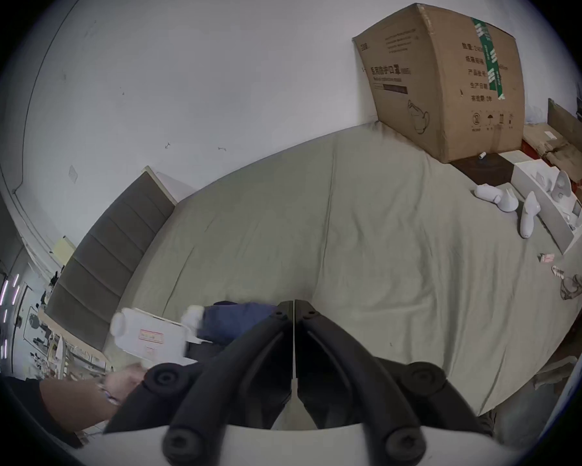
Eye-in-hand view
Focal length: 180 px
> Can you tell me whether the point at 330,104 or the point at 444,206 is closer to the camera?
the point at 444,206
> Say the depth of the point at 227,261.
49.2 cm
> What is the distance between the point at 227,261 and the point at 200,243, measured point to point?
21.5 cm
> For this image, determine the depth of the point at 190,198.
111.2 cm
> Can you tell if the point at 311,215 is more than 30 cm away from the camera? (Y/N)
Y
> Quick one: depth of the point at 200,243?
63.1 cm
